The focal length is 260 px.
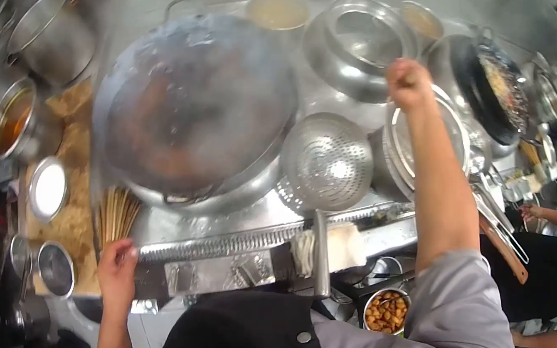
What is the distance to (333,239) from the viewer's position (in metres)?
0.55

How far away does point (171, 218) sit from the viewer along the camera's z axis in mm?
608

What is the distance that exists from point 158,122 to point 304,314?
490mm

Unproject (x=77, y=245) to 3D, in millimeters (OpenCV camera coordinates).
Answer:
(-541, 189, 511)

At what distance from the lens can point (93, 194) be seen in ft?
1.78

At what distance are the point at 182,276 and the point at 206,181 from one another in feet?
0.81

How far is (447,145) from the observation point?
13.26 inches

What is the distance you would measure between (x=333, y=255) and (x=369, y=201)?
0.22 metres

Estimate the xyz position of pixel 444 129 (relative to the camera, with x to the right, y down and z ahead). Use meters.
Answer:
(0.270, -0.075, 0.352)

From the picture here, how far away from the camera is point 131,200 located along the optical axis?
556 millimetres

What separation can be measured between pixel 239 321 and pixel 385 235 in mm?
466

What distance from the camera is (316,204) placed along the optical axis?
630 mm

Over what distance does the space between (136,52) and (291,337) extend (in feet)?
2.14

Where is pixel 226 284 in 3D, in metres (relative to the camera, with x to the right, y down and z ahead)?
(-0.118, 0.246, 0.529)

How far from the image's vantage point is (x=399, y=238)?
597 millimetres

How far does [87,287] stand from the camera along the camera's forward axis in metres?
0.48

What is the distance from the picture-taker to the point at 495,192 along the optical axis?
1.935ft

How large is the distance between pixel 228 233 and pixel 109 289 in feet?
1.13
